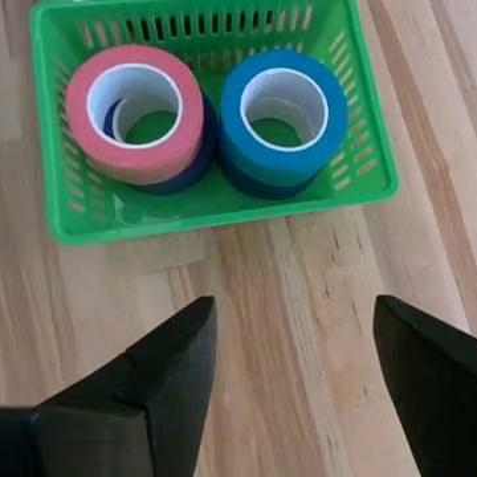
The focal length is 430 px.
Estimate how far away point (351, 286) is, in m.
0.241
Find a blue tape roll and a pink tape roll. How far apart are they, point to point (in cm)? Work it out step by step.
Blue tape roll: pixel (281, 86), depth ≈ 21.3 cm
Pink tape roll: pixel (134, 72), depth ≈ 19.8 cm
Difference across the image ≈ 6.9 cm
Depth difference = 21.3 - 19.8 = 1.5 cm
Distance = sqrt(difference across the image^2 + depth difference^2) = sqrt(6.9^2 + 1.5^2) = 7.1 cm
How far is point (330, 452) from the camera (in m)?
0.222
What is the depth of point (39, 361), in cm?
21.2
